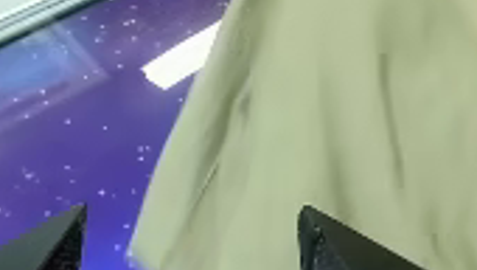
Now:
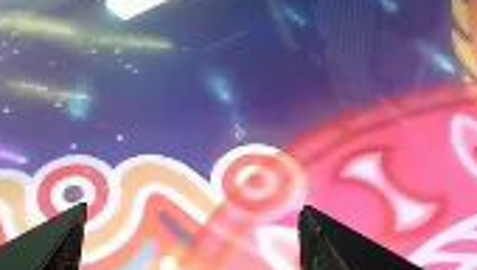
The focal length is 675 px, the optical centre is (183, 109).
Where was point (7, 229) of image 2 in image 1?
out of view
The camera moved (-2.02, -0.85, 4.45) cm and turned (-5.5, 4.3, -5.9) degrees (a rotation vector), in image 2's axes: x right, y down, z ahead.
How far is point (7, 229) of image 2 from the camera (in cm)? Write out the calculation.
Same point in image 1: out of view, so can't triangulate
Estimated depth ≈ 53.8 cm
